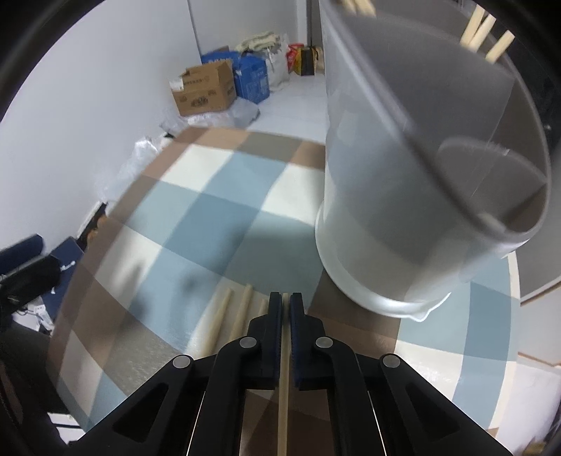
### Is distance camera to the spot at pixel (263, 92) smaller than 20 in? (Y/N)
N

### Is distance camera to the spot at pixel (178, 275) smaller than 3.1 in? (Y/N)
N

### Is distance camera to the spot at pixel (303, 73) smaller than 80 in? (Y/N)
Y

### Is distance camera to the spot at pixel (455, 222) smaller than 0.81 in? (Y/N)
N

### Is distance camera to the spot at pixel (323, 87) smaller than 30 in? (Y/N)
N

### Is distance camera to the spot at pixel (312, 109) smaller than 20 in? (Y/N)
N

